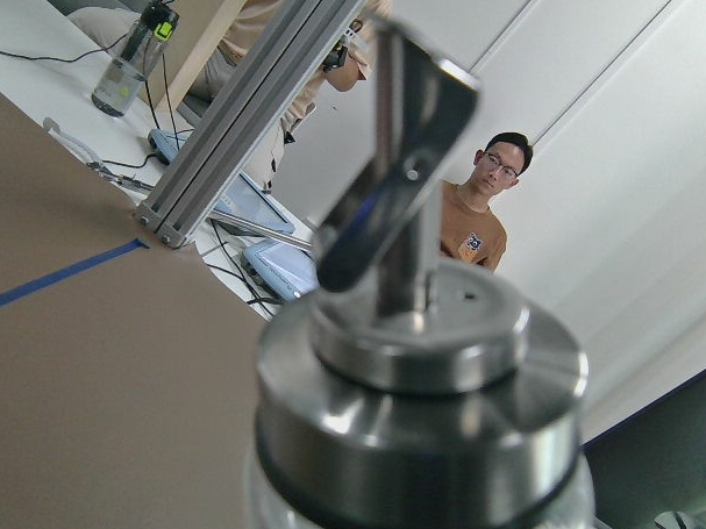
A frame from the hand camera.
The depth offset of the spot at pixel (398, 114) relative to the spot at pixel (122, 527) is -19.8 cm.
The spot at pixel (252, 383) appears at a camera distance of 55.0 cm.
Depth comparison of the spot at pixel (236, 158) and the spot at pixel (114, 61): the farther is the spot at pixel (114, 61).
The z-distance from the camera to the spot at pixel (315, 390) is 15.2 cm.
